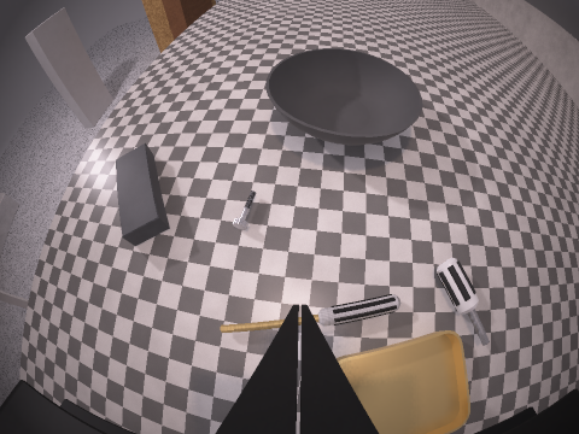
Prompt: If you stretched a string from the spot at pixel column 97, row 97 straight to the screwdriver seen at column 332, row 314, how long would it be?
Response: ~257.9 centimeters

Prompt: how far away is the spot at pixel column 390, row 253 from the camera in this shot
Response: ~19.0 centimeters

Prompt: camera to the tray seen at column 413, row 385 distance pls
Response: ~14.0 centimeters

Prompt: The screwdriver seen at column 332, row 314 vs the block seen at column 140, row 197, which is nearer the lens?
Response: the screwdriver

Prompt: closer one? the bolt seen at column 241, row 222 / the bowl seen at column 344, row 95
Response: the bolt

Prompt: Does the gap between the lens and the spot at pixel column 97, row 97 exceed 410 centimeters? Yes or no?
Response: no

